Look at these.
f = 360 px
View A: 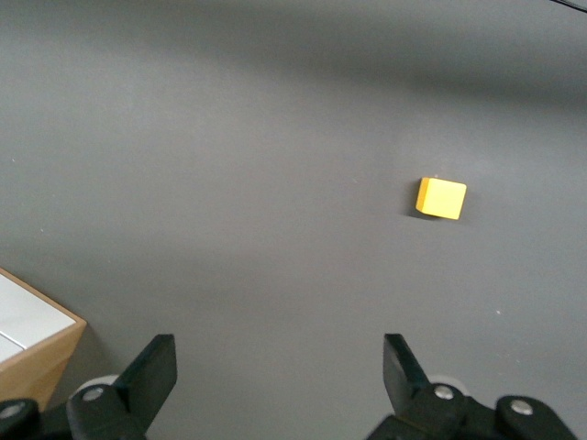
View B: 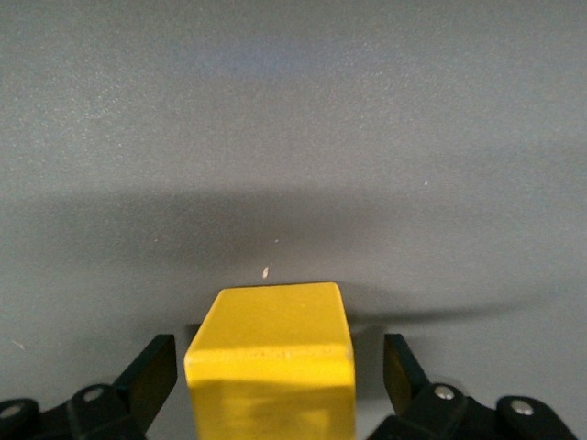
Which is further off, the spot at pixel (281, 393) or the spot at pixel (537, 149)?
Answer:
The spot at pixel (537, 149).
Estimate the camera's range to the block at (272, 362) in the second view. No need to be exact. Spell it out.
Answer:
Ten centimetres.
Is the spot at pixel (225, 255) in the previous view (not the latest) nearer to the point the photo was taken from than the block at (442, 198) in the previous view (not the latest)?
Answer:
No.
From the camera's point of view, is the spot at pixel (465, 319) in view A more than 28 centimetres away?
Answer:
Yes.
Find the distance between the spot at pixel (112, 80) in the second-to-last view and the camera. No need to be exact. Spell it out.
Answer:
Fifty-seven centimetres.
